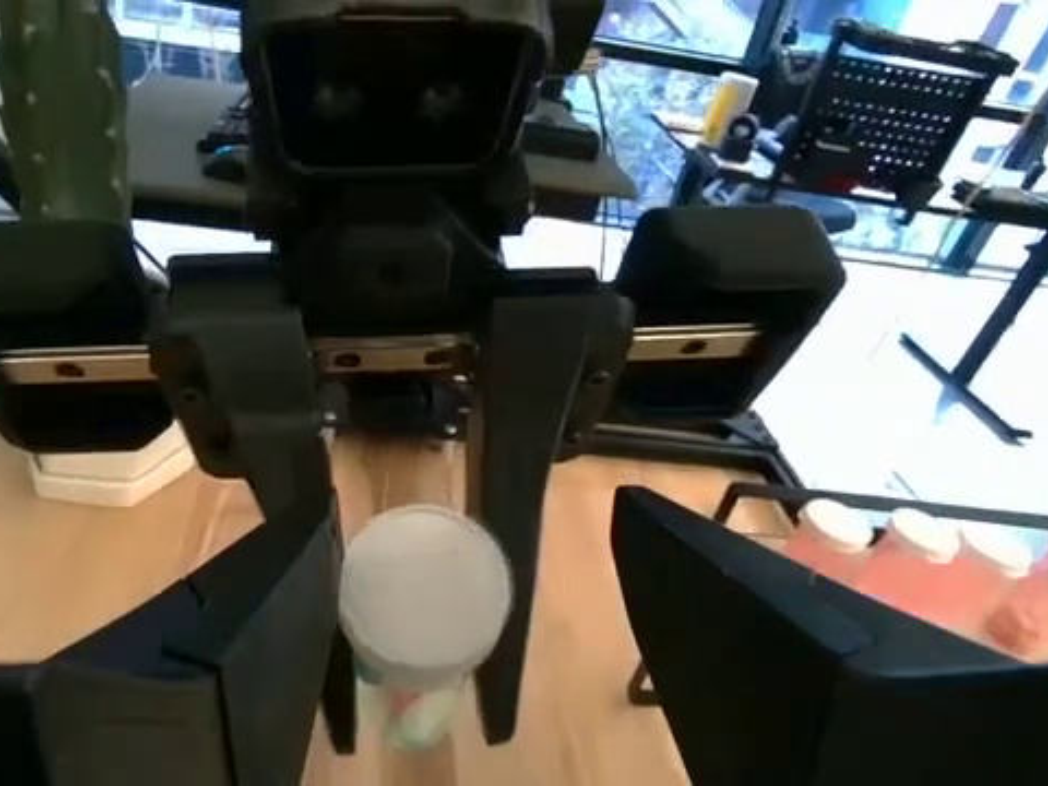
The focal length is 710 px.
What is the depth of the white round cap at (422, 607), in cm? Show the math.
Real size ~ 2.8 cm
Opposite edges: (412, 686), (437, 507)
Apparent size = sqrt((437 - 412)**2 + (686 - 507)**2) = 181 px
Distance from the camera = focal length * real size / apparent size = 710 * 2.8 / 181 = 11.0 cm
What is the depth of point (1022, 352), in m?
3.175
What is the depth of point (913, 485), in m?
2.203
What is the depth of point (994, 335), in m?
2.740
